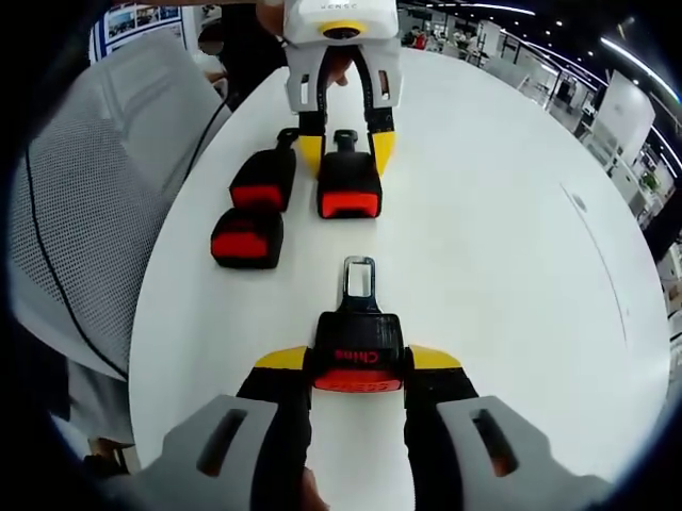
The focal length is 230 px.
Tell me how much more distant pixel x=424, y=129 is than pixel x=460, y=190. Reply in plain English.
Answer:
Relative to pixel x=460, y=190, pixel x=424, y=129 is further back by 6.3 centimetres.
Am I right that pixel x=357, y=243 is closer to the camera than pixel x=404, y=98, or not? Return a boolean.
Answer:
True
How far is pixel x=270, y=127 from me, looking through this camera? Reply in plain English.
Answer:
Along the camera's viewing axis, pixel x=270, y=127 is 29.0 centimetres out.
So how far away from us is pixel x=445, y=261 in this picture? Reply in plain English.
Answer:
Relative to the camera, pixel x=445, y=261 sits at a depth of 17.4 centimetres.
